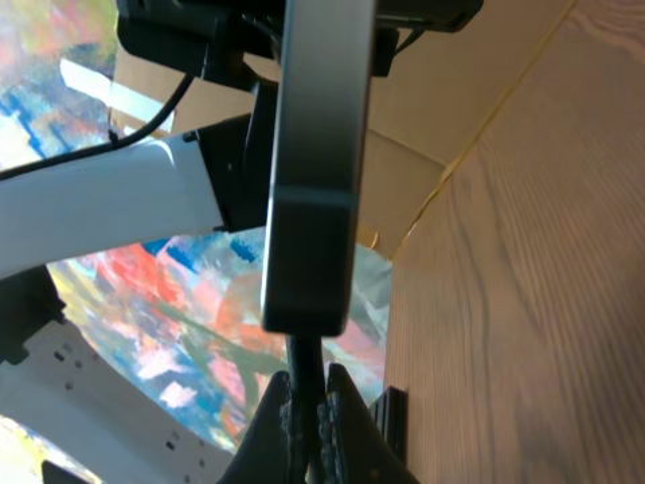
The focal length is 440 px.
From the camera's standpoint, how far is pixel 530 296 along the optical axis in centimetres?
37.7

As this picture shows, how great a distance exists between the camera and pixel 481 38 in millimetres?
611

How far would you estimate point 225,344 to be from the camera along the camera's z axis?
43.23 inches

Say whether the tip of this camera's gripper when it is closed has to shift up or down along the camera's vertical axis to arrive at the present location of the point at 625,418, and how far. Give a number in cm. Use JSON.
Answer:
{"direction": "down", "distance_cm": 6.2}

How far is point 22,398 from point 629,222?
0.43m

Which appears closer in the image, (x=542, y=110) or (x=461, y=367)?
(x=461, y=367)

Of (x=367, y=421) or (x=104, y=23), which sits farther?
(x=104, y=23)

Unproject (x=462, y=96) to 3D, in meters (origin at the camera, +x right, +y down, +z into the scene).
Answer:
(0.207, -0.216, 0.657)

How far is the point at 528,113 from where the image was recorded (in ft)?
1.79

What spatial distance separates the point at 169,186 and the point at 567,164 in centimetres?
36.1

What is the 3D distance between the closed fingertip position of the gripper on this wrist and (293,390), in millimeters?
10

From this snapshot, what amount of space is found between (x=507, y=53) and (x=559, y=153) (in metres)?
0.25

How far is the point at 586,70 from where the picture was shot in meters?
0.46

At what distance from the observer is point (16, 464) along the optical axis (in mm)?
1817

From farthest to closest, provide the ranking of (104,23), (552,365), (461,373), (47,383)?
(104,23), (461,373), (552,365), (47,383)

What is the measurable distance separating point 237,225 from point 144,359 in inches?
43.94

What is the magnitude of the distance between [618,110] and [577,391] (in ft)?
0.79

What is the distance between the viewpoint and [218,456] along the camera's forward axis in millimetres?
355

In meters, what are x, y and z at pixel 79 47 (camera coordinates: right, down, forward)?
(-0.427, -0.342, 0.736)

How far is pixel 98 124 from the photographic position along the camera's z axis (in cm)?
81.2

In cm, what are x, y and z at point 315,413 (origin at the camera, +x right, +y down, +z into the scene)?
(-0.2, 3.4, 8.5)

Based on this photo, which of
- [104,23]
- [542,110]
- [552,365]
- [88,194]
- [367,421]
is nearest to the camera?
[367,421]

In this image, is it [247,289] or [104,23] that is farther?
[247,289]

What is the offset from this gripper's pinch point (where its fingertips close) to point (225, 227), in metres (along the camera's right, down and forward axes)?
(-0.048, -0.042, 0.142)

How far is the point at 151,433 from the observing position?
1.072 ft

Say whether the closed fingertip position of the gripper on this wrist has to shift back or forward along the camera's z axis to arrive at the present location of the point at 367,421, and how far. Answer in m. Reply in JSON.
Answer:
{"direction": "back", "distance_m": 0.021}

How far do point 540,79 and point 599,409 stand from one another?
43.6 cm
